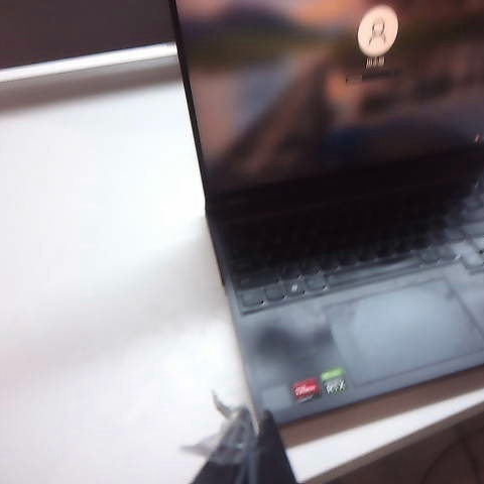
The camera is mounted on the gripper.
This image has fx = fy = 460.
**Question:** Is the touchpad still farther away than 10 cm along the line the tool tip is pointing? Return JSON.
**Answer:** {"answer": true}

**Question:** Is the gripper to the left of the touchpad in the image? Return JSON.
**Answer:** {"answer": true}

